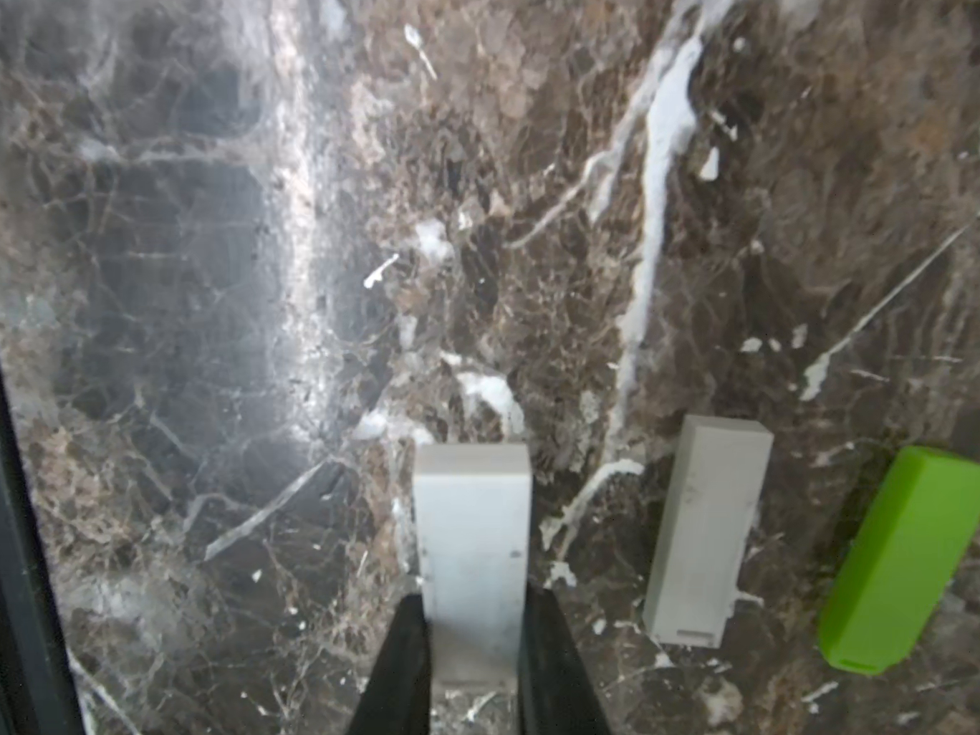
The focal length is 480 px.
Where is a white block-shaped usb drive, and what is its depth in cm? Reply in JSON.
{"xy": [725, 448], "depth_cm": 10.9}
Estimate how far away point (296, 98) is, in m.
0.099
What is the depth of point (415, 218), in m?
0.104
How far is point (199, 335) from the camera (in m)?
0.113
